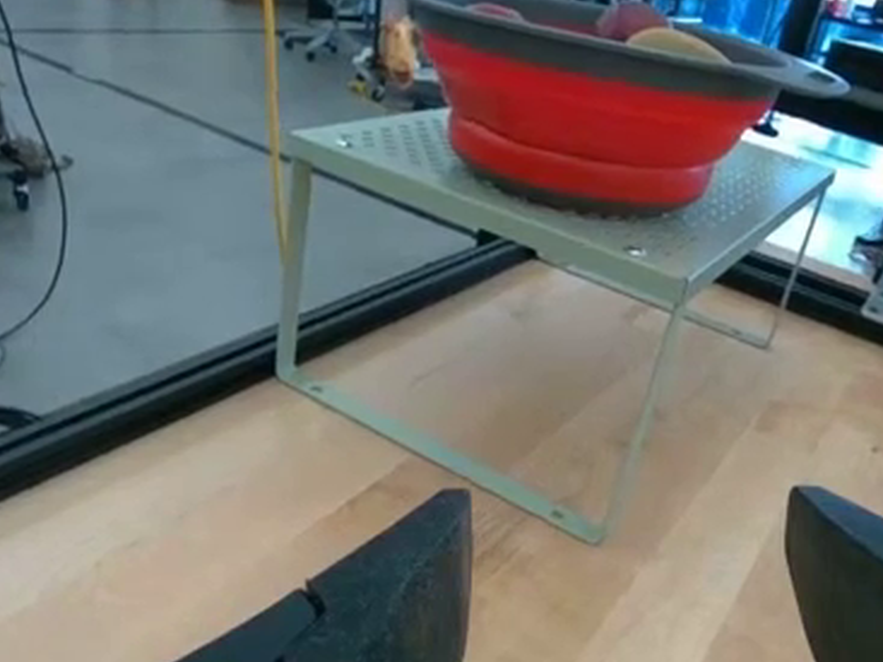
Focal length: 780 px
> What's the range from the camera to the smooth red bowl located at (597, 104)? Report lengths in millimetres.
about 325 millimeters
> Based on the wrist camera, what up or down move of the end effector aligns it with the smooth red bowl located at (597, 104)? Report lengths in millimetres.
52 millimeters up
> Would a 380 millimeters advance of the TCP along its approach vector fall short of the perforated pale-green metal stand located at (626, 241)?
no
